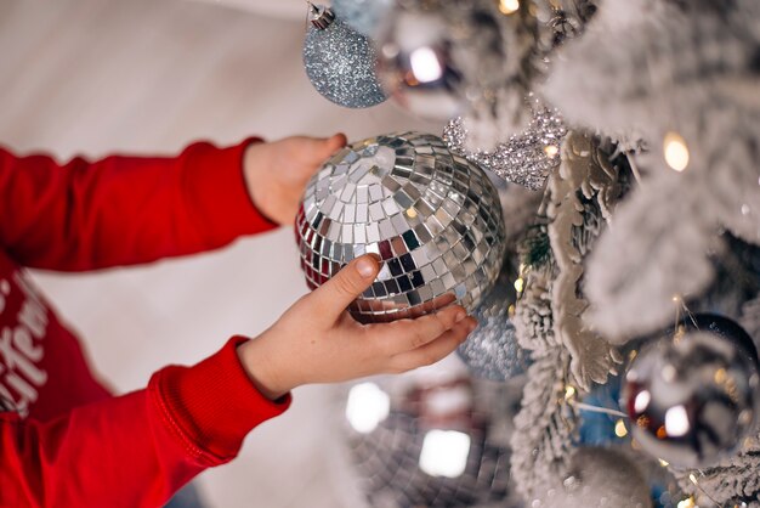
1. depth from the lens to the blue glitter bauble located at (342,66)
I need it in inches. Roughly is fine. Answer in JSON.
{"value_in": 28}
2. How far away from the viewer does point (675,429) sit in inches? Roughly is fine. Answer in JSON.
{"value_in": 23}
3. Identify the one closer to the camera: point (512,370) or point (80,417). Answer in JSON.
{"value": "point (512,370)"}
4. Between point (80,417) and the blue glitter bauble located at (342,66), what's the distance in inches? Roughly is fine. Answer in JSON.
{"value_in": 14}
